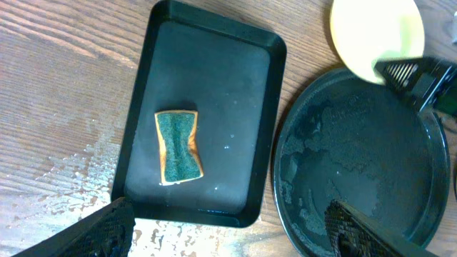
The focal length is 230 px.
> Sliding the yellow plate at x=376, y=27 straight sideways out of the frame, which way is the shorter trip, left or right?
Right
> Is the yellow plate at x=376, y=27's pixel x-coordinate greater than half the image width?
Yes
